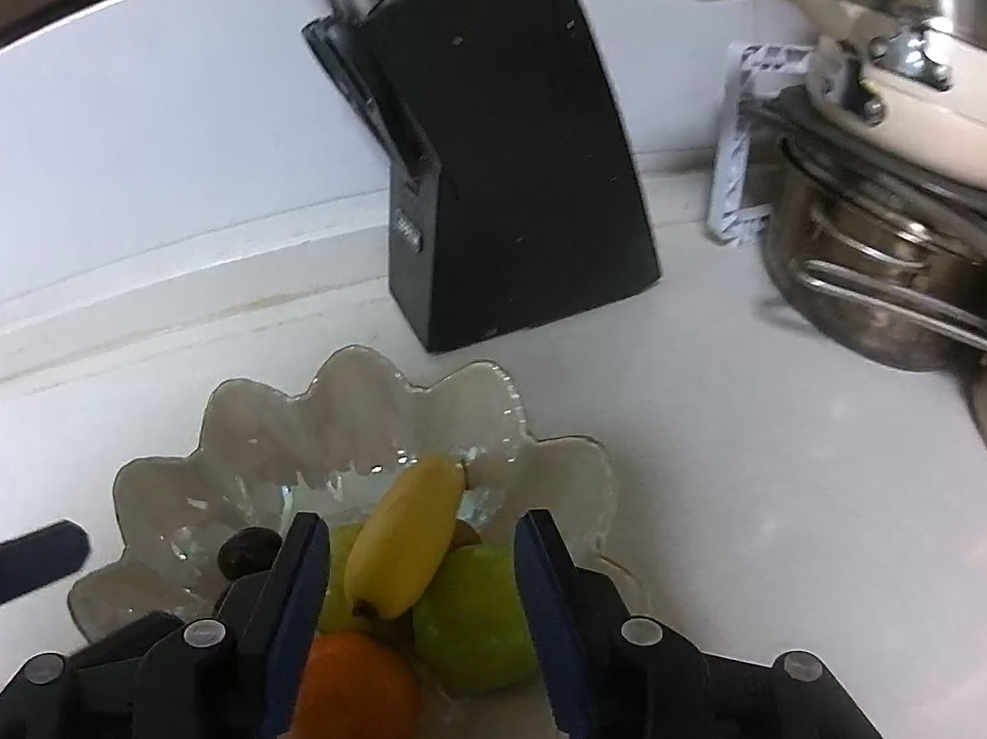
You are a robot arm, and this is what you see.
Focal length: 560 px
**Question:** In terms of depth, which comes first from the camera: the small yellow banana at x=404, y=539 or the bowl at x=328, y=449?
**Answer:** the small yellow banana

**Question:** Does the small yellow banana at x=404, y=539 fit in 1 centimetre of space side to side?
**Answer:** no

**Question:** What's the range from the camera to the orange at x=358, y=703? Measure in cm.
**Answer:** approximately 15 centimetres

